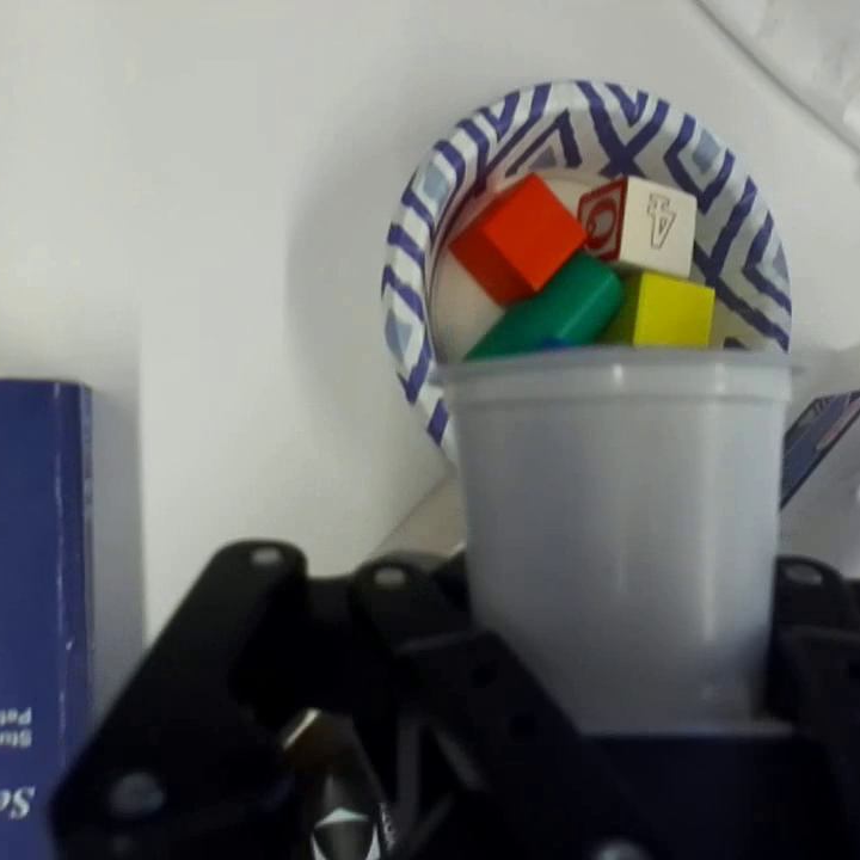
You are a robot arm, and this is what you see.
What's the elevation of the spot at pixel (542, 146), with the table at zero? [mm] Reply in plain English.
Its height is 21 mm.
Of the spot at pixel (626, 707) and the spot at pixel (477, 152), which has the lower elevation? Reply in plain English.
It's the spot at pixel (477, 152).
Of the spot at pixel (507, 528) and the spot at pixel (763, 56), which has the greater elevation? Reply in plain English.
It's the spot at pixel (507, 528).
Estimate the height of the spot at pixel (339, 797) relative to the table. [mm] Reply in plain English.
It's 53 mm up.
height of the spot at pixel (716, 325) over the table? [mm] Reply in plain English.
It's 19 mm up.
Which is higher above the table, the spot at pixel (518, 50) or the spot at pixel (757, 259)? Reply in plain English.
The spot at pixel (757, 259) is higher.
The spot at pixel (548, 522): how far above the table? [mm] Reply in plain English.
Its height is 194 mm.
